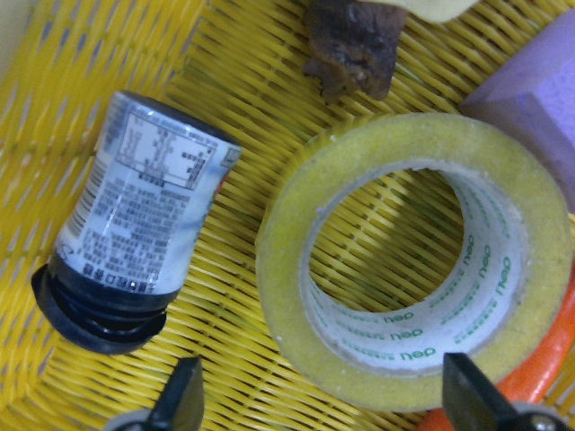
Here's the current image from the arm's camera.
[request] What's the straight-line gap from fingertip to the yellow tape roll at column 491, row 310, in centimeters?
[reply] 7.4
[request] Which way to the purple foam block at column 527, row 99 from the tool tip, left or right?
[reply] right
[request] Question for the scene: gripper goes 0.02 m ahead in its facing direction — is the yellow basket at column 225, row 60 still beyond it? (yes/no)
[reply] yes
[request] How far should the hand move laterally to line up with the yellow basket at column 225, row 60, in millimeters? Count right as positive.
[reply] -40
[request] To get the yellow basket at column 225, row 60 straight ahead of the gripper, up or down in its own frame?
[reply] up
